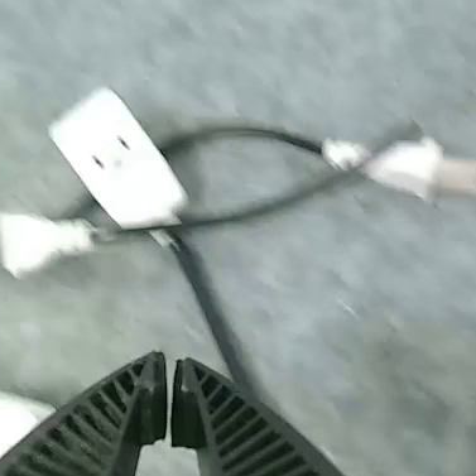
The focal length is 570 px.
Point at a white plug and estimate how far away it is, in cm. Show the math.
Pixel: (99, 136)
Edges: (87, 189), (152, 142)
Apparent span = √((152 − 87)² + (189 − 142)²) = 80 px
Physical span ≈ 3.0 cm
Distance = focal length × physical span ÷ apparent span = 570 × 3.0 ÷ 80 = 21.4 cm
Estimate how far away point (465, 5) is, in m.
0.230
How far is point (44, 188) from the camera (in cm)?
24.8
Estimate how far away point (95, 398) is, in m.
0.113
